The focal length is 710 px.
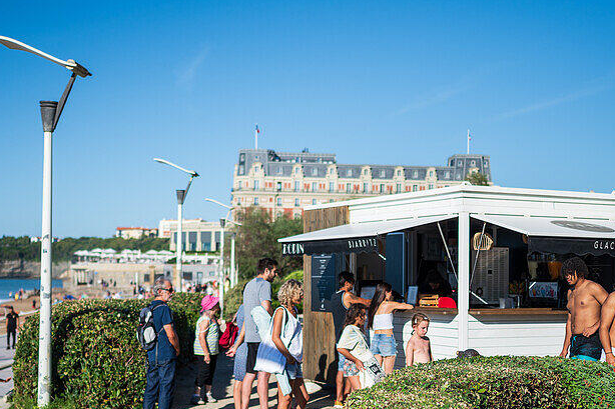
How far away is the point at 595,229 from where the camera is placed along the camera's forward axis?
923 cm

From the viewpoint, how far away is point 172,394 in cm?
787

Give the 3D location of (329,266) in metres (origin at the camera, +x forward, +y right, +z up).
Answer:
(11.59, 0.36, -1.03)

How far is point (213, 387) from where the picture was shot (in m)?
11.3

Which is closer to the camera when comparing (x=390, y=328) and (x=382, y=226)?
(x=390, y=328)

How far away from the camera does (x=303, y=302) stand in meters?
11.8

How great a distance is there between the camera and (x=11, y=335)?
24375mm

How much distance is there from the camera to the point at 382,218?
35.8ft

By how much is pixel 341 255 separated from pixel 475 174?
38457 millimetres

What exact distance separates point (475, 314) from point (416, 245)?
2.82 metres

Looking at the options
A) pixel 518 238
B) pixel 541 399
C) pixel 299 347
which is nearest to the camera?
pixel 541 399

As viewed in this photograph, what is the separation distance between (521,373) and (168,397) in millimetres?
4453

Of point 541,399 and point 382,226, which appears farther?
point 382,226

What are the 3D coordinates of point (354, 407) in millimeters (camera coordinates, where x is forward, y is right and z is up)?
(4215, 284, -1237)

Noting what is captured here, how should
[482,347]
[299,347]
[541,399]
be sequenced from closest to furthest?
[541,399] < [299,347] < [482,347]

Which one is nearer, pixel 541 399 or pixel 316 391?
pixel 541 399

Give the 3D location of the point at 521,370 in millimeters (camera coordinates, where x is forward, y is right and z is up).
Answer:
(4936, 1536, -1193)

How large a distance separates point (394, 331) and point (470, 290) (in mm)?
1805

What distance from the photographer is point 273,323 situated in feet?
23.6

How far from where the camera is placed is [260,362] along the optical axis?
24.1ft

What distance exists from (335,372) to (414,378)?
5983mm

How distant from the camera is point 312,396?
33.6 feet

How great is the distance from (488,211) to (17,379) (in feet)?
20.9
